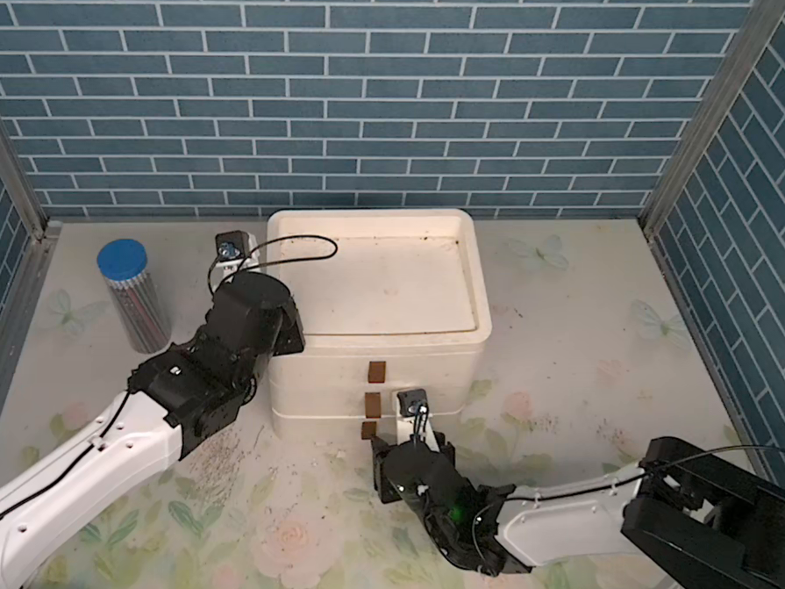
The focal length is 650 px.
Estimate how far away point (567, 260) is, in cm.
118.7
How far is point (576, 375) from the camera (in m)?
1.03
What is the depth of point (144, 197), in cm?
123.8
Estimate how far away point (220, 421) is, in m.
0.57
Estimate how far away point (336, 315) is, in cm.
79.6
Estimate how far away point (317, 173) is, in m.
1.19
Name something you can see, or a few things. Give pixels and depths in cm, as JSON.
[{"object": "blue-lid clear straw canister", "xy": [124, 261], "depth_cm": 90.3}]
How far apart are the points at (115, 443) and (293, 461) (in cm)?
46.2
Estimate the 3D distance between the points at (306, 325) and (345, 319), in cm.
4.8
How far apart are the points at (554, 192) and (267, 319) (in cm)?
83.8
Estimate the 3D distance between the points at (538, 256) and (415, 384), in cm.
49.3
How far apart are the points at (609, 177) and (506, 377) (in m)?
0.46
